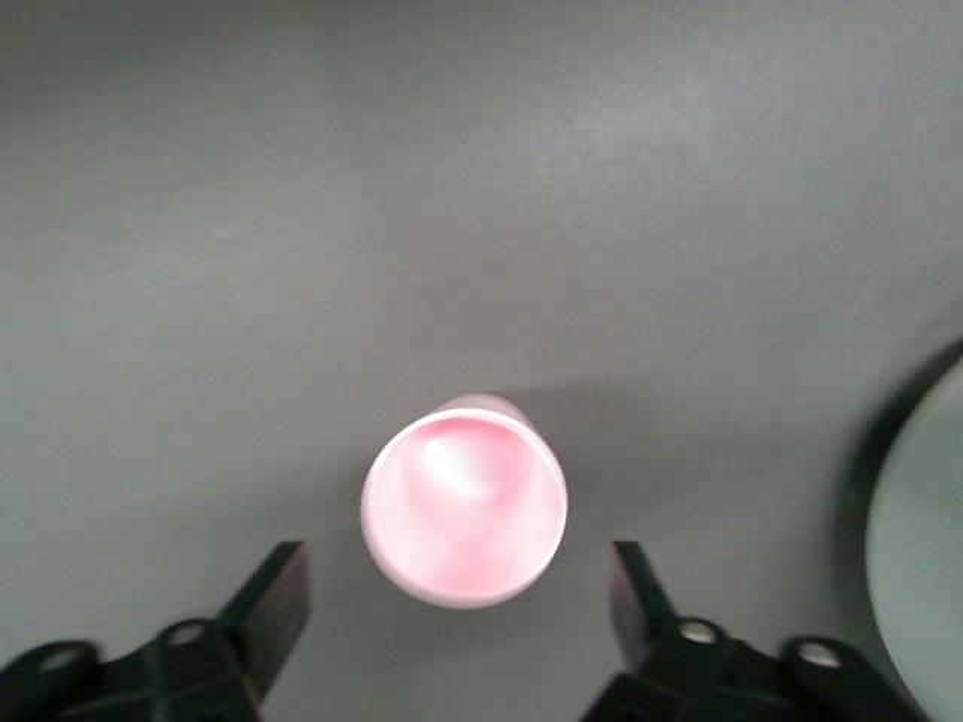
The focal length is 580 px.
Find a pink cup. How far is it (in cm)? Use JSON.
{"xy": [462, 497], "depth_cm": 29.8}
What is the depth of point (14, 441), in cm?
32.0
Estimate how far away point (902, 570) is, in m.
0.256
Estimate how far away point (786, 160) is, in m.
0.282
